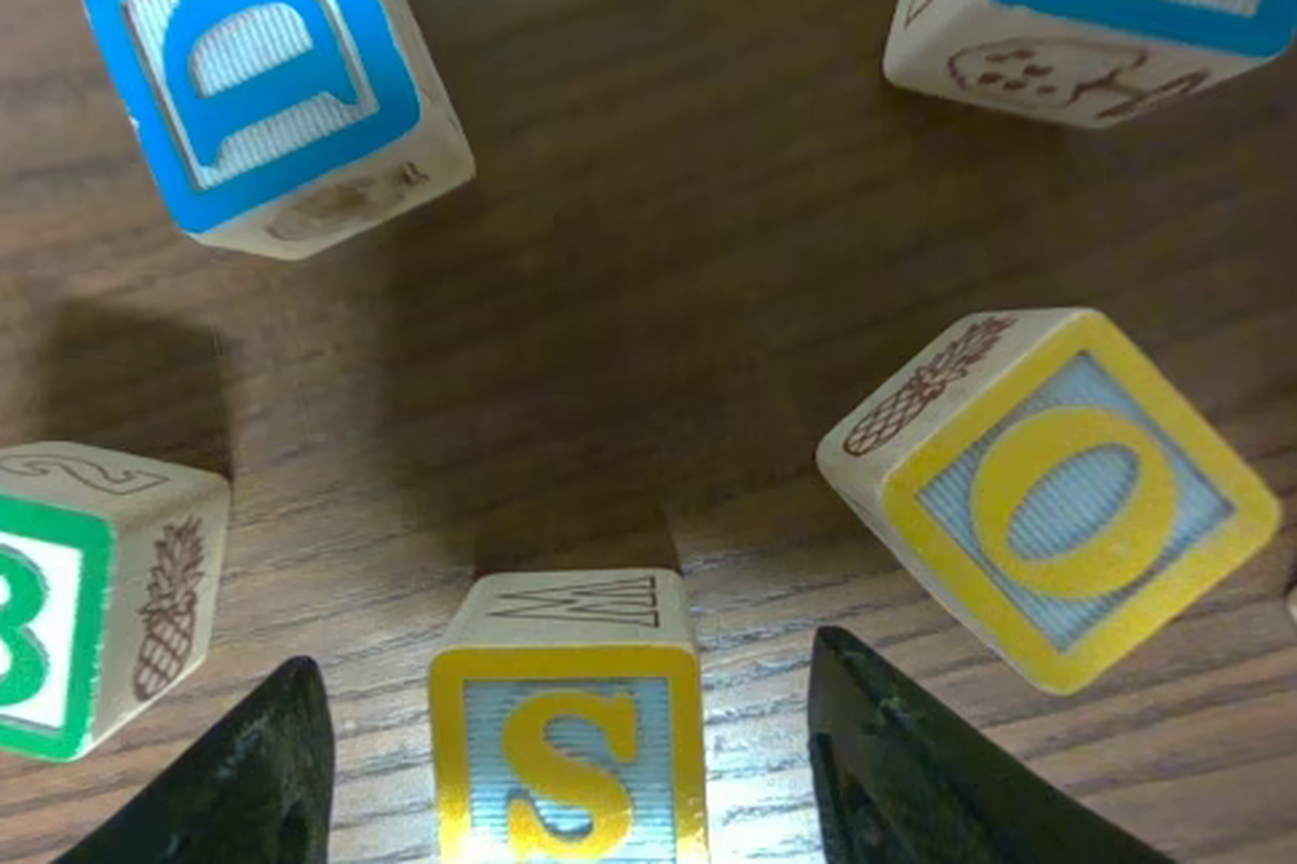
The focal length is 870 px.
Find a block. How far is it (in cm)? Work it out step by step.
Location: (1025, 464)
Edges: (932, 592), (1166, 380)
Span in pixels = √((1166 - 932)² + (592 - 380)²) = 316 px
Real span ≈ 3.1 cm
Depth = focal length · real span / span in pixels = 870 · 3.1 / 316 = 8.5 cm
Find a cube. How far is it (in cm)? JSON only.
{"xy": [46, 541], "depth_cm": 9.8}
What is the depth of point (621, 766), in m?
0.09
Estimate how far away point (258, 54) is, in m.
0.09
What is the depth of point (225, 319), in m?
0.12
